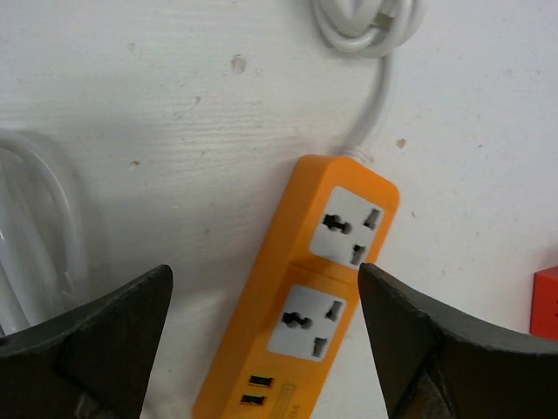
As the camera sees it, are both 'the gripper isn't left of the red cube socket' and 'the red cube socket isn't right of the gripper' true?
No.

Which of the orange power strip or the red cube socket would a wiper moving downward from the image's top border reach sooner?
The orange power strip.

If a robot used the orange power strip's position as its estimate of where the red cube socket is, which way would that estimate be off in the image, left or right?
Left.

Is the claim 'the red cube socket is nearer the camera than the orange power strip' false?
Yes.

